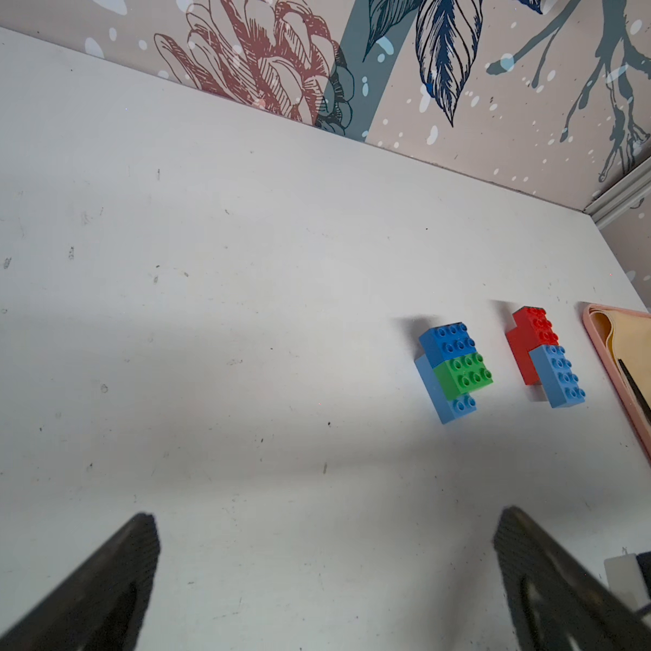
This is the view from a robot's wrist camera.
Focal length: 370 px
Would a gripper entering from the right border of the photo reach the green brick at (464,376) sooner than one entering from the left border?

yes

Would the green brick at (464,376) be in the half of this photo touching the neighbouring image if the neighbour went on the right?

yes

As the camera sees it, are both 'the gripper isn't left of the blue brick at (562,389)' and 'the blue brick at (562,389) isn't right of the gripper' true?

no

